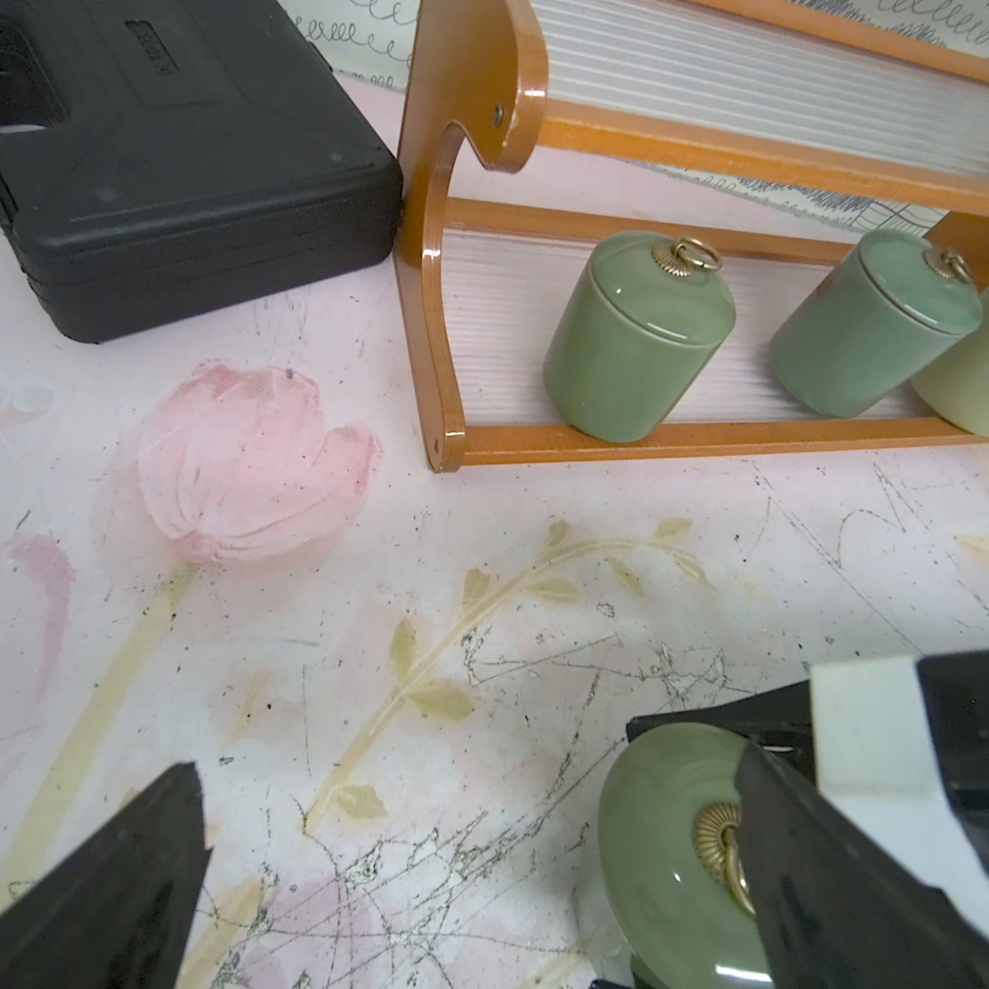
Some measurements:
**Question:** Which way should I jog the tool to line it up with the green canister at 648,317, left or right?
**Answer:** The green canister at 648,317? right.

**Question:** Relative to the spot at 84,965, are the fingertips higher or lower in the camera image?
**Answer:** In the camera image, the fingertips appear higher than the spot at 84,965.

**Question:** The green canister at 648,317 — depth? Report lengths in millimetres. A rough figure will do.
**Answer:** About 244 millimeters from the camera.

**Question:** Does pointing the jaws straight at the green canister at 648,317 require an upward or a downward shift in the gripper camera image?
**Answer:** Should be up.

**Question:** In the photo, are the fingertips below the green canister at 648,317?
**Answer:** Yes.

